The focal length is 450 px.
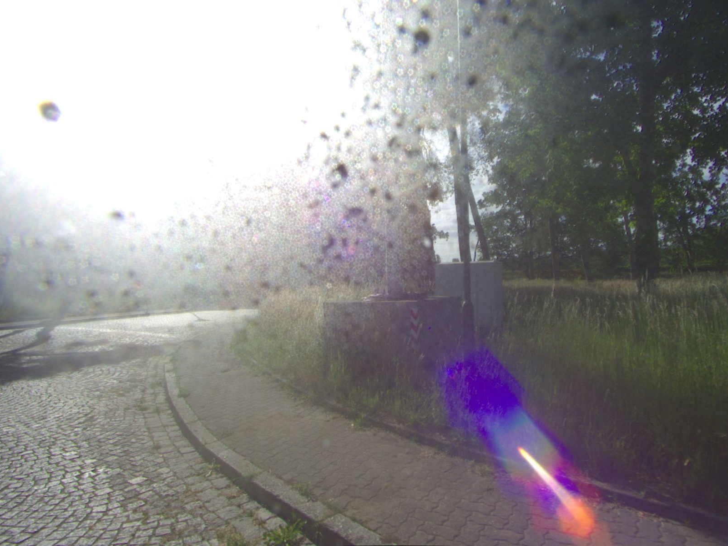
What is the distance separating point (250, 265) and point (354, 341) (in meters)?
44.6

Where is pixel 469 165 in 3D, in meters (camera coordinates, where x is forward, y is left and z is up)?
(4.13, -0.99, 0.96)

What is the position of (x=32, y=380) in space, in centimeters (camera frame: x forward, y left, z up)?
(751, 532, -166)

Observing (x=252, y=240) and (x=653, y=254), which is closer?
(x=653, y=254)

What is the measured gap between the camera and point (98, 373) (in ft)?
26.7

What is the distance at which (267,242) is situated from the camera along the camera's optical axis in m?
50.8

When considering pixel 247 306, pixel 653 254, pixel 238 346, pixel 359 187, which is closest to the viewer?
pixel 238 346

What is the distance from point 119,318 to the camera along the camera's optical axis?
20.0m

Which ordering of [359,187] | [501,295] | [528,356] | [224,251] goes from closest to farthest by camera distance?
[528,356], [501,295], [359,187], [224,251]

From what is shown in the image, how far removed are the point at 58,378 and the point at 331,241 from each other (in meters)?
73.4

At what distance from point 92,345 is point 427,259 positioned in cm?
887

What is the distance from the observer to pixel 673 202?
15551 mm

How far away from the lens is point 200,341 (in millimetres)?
11394

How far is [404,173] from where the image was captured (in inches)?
232

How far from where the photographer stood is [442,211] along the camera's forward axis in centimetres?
1016

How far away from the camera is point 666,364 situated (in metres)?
4.01

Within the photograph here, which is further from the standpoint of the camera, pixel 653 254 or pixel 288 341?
pixel 653 254

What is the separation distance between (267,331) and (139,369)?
2.39 m

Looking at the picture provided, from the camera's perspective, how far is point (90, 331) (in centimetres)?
1479

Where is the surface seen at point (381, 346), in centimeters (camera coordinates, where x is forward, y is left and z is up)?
(529, -21, -84)

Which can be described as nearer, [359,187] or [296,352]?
[296,352]

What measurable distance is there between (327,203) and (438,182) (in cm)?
1150

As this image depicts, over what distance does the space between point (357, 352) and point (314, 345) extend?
68cm
